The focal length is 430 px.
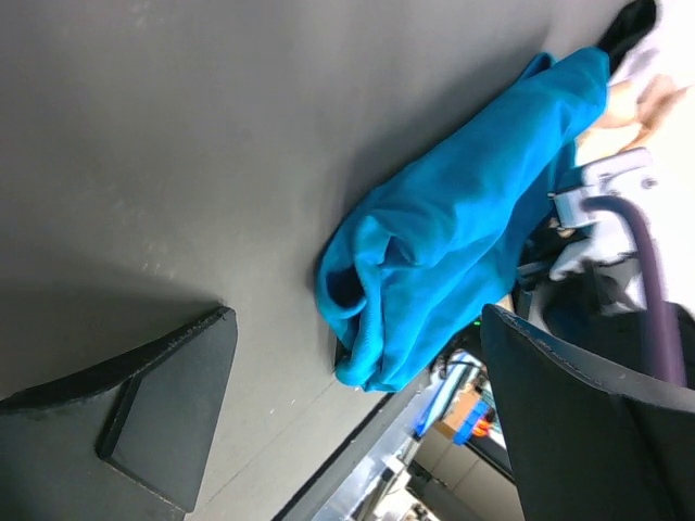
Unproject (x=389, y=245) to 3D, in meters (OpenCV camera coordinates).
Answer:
(0.015, -0.007, 0.181)

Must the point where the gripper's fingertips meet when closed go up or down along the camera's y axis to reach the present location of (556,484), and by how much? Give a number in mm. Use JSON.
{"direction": "down", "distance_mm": 30}

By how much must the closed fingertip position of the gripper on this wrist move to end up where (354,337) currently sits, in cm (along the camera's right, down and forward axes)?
(0.0, 2.1, 7.6)

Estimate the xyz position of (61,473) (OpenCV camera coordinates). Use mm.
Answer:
(-45, 33, 64)

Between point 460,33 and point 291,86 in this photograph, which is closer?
point 291,86

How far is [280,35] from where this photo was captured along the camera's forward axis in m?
0.104

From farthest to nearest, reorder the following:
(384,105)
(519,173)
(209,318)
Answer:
(519,173)
(384,105)
(209,318)

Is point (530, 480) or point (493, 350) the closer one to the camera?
point (530, 480)

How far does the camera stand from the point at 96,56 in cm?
7.6

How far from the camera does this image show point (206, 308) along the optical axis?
142mm

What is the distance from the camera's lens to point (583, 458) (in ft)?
0.265

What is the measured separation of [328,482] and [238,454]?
300mm

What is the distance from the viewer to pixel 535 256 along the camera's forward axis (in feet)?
0.934

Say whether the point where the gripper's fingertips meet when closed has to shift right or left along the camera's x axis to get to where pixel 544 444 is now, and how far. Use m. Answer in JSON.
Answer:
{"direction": "right", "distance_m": 0.044}

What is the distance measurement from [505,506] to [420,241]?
15.371 ft

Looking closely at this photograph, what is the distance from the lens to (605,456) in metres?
0.074

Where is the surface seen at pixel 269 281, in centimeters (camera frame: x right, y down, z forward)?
(-3.2, 0.8, 16.4)

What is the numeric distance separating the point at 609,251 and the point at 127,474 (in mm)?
271

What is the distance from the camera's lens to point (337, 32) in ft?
0.389

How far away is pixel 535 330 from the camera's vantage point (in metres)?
0.115

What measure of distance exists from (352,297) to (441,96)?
0.101 metres

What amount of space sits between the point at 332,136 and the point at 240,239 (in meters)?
0.047

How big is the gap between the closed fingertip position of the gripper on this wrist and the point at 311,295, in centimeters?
5.5

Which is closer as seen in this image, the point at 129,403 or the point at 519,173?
the point at 129,403

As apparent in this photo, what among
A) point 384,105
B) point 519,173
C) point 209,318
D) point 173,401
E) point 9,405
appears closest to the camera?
point 9,405

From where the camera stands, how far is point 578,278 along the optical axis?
269mm
